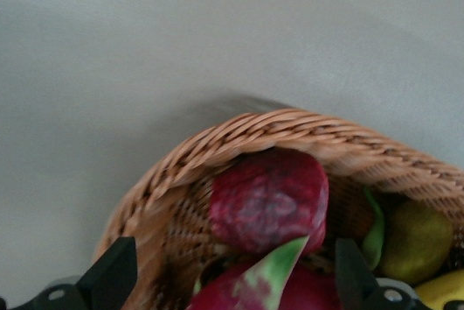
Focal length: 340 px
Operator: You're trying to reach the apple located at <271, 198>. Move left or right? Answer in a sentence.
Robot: With respect to the fingers, the apple located at <271, 198> is located on the right.
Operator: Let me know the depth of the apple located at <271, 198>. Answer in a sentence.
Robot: The camera is separated from the apple located at <271, 198> by 204 mm.
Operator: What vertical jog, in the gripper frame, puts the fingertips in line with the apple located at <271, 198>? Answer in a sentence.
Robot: In the gripper's own frame, the apple located at <271, 198>'s up/down displacement from the approach line is 18 mm up.
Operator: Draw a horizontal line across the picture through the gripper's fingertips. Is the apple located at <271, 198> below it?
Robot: No.
